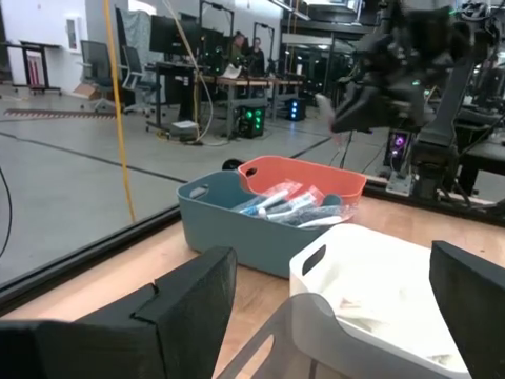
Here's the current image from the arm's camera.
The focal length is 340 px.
[request] How far is the teal bin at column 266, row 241 from where the fingertips are? (Unit: cm) No need to be exact.
[reply] 29
